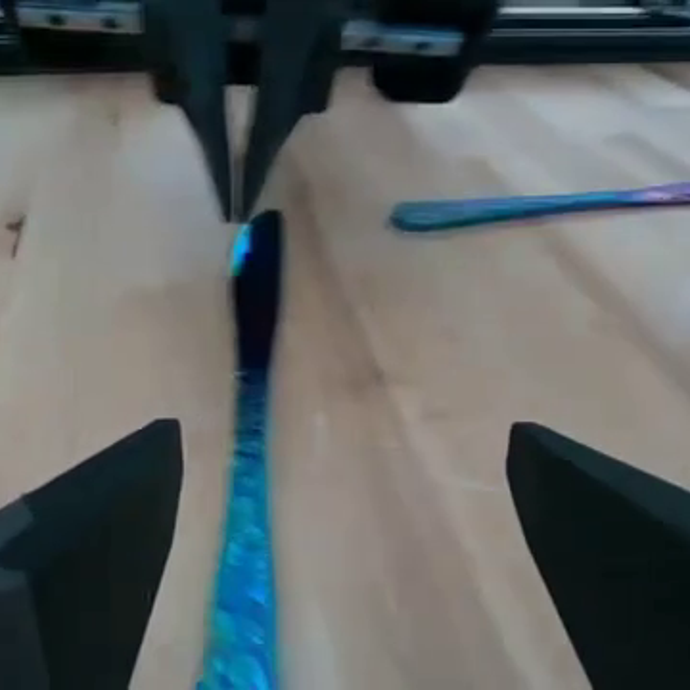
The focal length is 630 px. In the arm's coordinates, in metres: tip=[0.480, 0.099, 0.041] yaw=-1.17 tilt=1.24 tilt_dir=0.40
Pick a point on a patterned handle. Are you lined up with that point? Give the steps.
Patterned handle: pixel (244, 556)
Going straight down, the gripper lands at: (335, 610)
Gap right in the image ≈ -0.022 m
Gap up in the image ≈ 0.013 m
Image right, in the arm's axes = (cos(yaw), sin(yaw)) = (cos(-1.17), sin(-1.17)) = (0.390, -0.921)
Image up, in the arm's axes = (-sin(yaw), cos(yaw)) = (0.921, 0.390)
Move = gap right · image right + gap up · image up = -0.022 · (0.390, -0.921) + 0.013 · (0.921, 0.390) = (0.003, 0.025) m
Target = tip + move = (0.480, 0.099) + (0.003, 0.025) = (0.483, 0.124) m
Length of the move = √(0.003² + 0.025²) = 0.025 m
Lined up (within 0.02 m)? 0.025 ≥ 0.02, so no
